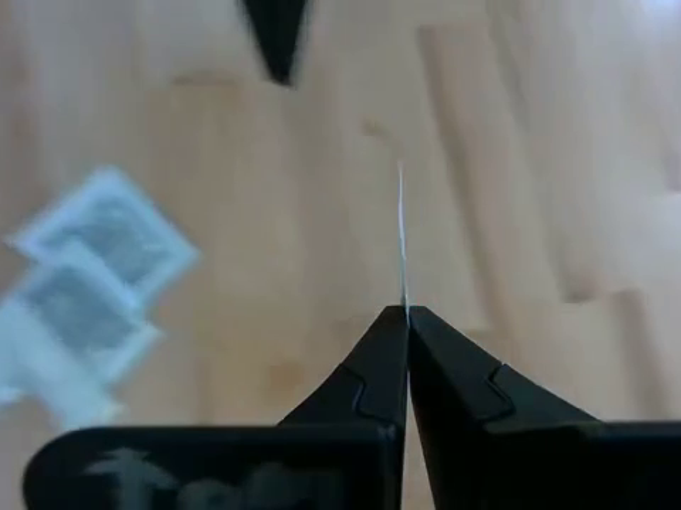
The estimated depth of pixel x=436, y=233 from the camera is 221 mm.
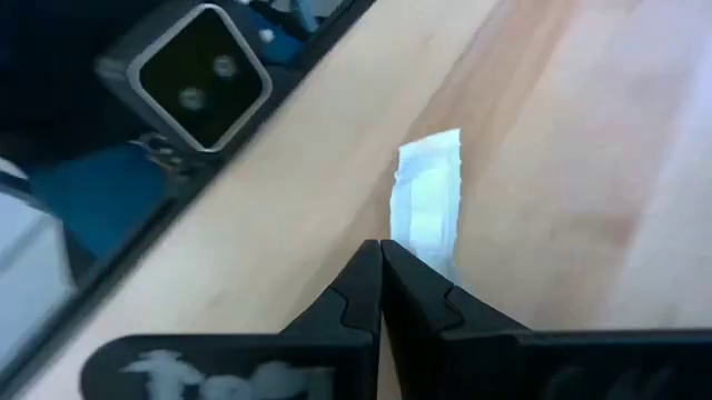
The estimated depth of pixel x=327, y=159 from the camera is 128 mm.
